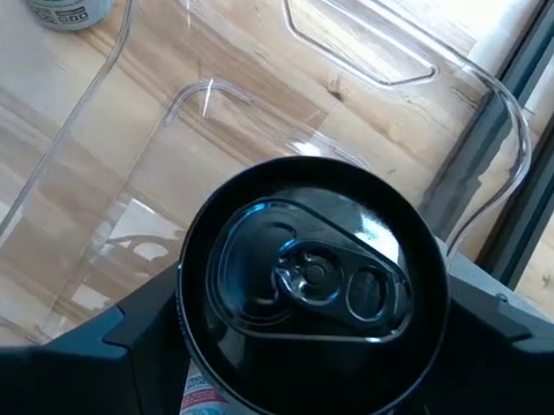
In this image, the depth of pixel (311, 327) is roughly 3.0 in.
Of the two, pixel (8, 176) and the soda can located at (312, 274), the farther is pixel (8, 176).
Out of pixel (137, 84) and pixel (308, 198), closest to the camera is pixel (308, 198).
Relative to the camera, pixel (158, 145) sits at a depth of 8.9 in.
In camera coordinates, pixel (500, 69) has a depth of 11.4 in.
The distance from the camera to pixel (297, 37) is 10.0 in.
